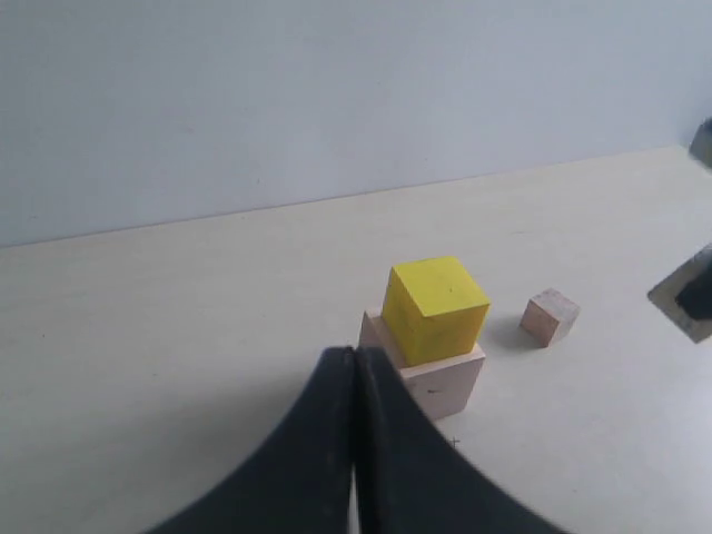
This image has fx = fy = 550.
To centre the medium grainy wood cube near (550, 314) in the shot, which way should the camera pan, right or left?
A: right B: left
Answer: A
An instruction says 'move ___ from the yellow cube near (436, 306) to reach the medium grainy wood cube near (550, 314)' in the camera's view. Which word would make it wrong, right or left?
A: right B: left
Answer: B
